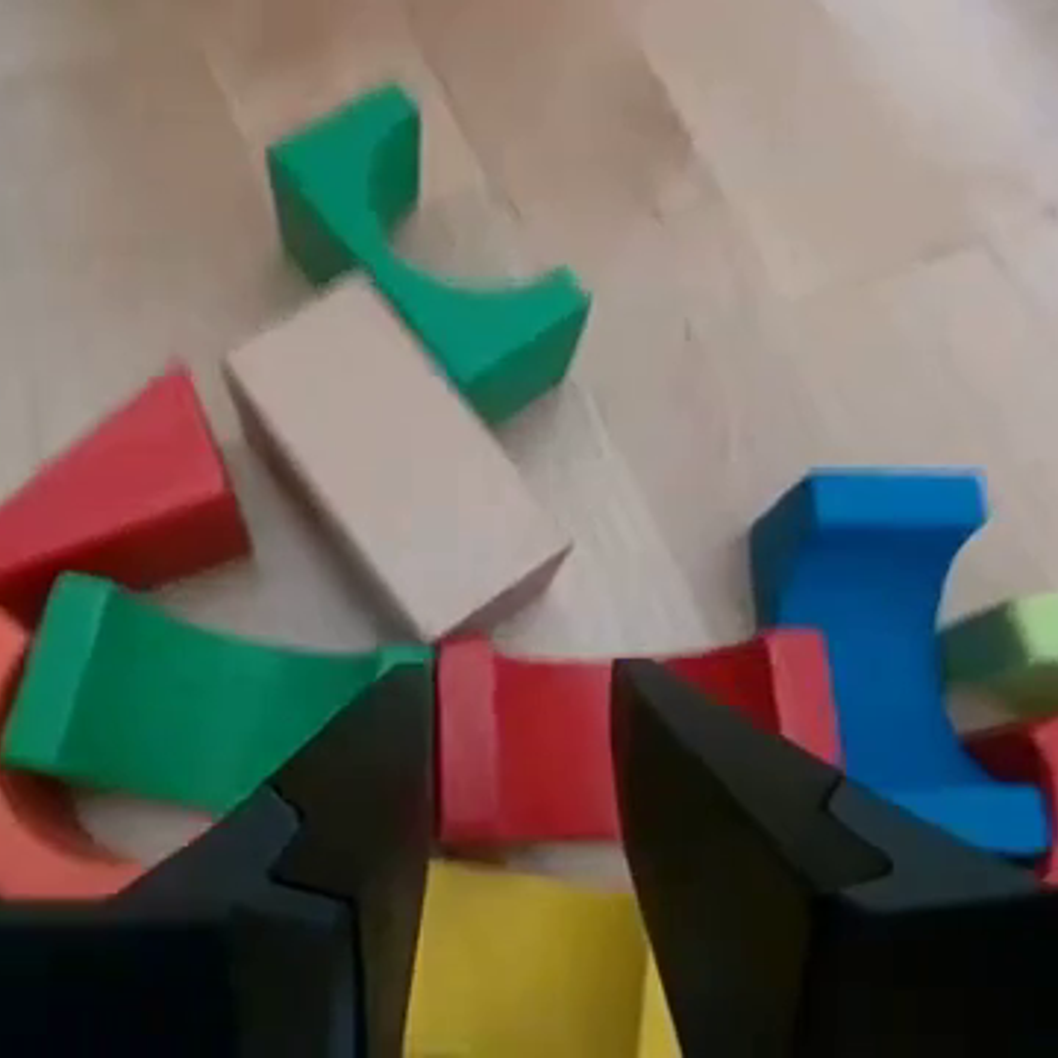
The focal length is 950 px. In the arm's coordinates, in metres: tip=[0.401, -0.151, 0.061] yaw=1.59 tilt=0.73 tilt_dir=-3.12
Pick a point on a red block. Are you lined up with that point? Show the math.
Red block: at (521, 736)
Where the gripper would land, going straight down: (499, 743)
Offset right in the picture ≈ 0.004 m
Offset up in the picture ≈ 0.002 m
Picture right, in the arm's axes = (cos(yaw), sin(yaw)) = (cos(1.59), sin(1.59)) = (-0.019, 1.000)
Picture up, in the arm's axes = (-sin(yaw), cos(yaw)) = (-1.000, -0.019)
Move = offset right × picture right + offset up × picture up = 0.004 × (-0.019, 1.000) + 0.002 × (-1.000, -0.019) = (-0.002, 0.004) m
Target = tip + move = (0.401, -0.151) + (-0.002, 0.004) = (0.399, -0.147) m
Length of the move = √((-0.002)² + 0.004²) = 0.004 m
Lined up (within 0.02 m)? 0.004 < 0.02, so yes
